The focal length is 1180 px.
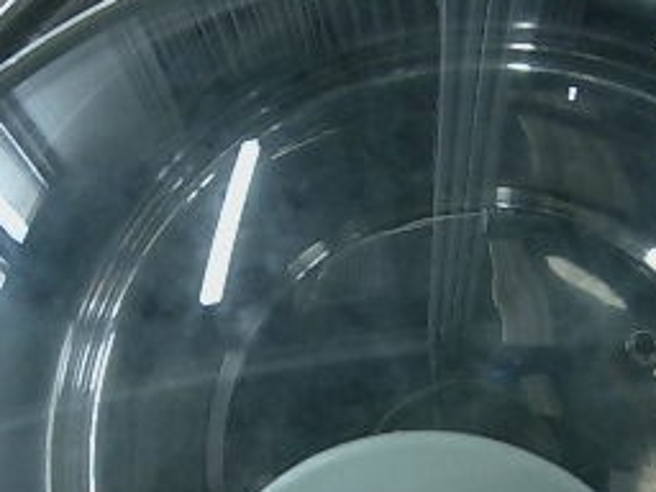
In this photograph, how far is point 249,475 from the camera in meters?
0.255

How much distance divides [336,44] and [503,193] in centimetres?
4.9

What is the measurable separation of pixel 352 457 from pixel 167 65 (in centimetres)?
8.4

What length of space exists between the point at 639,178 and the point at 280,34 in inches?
3.02

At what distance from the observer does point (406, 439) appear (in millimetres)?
171

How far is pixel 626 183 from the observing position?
9.32 inches

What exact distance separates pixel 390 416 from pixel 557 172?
64mm

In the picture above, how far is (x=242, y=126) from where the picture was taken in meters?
0.230

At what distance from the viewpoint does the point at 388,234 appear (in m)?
0.249

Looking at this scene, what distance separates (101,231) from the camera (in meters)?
0.233

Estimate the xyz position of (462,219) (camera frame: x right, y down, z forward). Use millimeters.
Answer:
(28, -6, 247)

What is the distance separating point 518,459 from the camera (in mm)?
169

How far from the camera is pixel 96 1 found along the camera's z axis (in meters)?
0.211

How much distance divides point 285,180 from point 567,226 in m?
0.059

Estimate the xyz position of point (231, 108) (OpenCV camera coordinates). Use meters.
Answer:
(-0.018, -0.026, 0.227)

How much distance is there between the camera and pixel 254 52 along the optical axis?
219mm

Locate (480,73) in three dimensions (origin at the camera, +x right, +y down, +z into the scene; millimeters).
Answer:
(29, -33, 226)
